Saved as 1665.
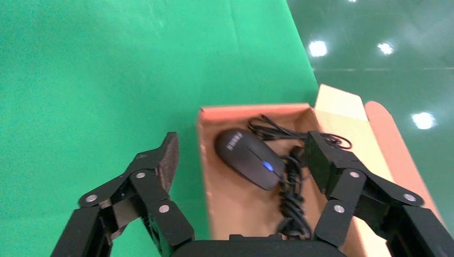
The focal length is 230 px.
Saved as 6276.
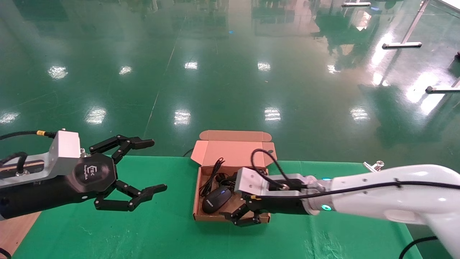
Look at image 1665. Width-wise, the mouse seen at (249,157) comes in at 2 inches.
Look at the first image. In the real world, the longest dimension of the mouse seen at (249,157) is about 4 inches.
